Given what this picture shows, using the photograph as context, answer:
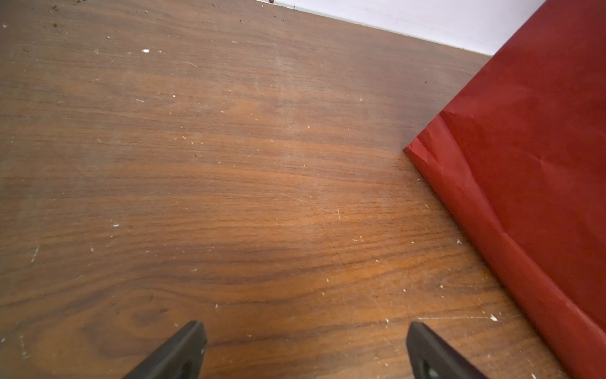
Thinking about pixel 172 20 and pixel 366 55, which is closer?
pixel 172 20

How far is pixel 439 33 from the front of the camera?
0.422 metres

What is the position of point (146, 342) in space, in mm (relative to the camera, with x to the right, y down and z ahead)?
(-88, 77, 119)

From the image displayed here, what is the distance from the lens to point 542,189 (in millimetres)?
145

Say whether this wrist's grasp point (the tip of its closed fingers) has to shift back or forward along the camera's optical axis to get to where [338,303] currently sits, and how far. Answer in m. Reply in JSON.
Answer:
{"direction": "forward", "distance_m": 0.058}

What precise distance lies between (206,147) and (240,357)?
5.77 inches

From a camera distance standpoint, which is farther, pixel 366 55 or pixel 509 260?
pixel 366 55

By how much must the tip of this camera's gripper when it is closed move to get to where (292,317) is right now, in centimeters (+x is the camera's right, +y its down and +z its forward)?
(-0.7, 2.5, 4.7)

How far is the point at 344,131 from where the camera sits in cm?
22.9

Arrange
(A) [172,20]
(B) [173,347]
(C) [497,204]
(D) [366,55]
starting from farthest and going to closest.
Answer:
(D) [366,55] → (A) [172,20] → (C) [497,204] → (B) [173,347]

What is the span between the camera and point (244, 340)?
0.131 metres

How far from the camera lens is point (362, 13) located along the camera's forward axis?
370mm

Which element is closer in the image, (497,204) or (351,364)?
(351,364)

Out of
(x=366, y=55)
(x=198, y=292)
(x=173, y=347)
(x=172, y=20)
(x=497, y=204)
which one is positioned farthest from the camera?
(x=366, y=55)

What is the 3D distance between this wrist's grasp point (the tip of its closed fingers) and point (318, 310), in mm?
59

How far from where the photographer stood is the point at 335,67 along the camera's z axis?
277 mm

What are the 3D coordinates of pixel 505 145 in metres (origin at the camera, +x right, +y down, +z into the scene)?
(0.151, -0.036, 0.157)

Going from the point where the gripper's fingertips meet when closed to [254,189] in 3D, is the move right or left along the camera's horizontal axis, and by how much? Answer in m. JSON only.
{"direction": "left", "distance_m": 0.040}

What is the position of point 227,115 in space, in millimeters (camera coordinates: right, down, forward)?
(-71, -72, 200)

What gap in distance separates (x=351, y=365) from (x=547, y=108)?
199 mm

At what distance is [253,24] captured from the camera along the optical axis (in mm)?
274

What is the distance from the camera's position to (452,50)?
38.5cm

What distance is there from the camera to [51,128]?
6.17 inches

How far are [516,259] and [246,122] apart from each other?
251mm

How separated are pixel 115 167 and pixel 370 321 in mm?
214

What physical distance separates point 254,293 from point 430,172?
0.194m

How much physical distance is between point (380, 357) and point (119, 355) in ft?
0.517
